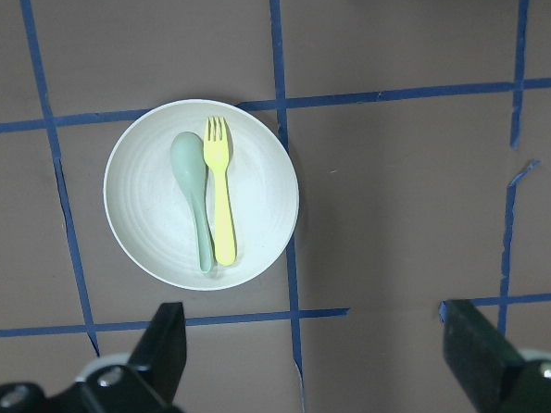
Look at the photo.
how far between the pale-yellow fork at [220, 206] and the point at [371, 397]
=> 297mm
what depth is the pale-yellow fork at [220, 206] at
=> 456mm
For this photo, is the point at [537, 52] or the point at [371, 397] closer to the camera?
=> The point at [537, 52]
Which is nearest the camera out of the point at [264, 25] and the point at [6, 289]?
=> The point at [264, 25]
What's the camera's distance to the point at [376, 271]?
=> 482mm
